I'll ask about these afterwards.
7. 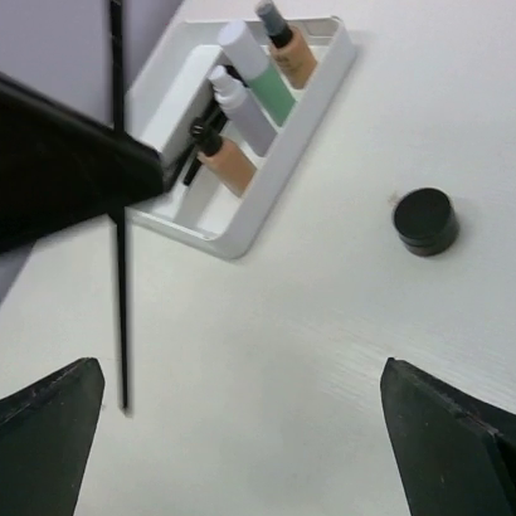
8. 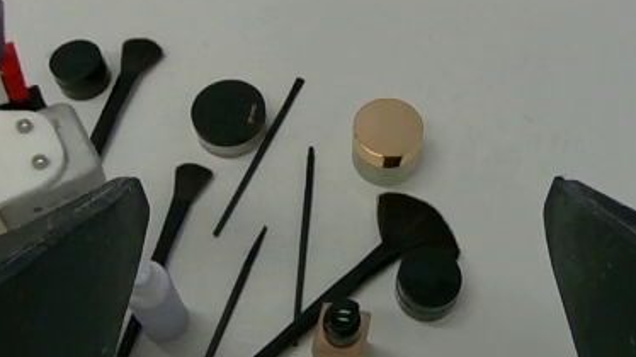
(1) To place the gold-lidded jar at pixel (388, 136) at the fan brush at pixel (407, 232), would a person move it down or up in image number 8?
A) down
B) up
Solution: A) down
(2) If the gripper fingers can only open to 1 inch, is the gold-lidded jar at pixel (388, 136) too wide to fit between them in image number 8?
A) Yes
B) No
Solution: A) Yes
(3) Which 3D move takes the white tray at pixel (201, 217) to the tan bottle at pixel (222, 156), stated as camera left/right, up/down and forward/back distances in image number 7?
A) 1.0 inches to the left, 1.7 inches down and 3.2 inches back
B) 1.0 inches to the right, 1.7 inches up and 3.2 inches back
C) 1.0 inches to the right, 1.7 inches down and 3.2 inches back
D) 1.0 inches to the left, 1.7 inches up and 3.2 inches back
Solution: B) 1.0 inches to the right, 1.7 inches up and 3.2 inches back
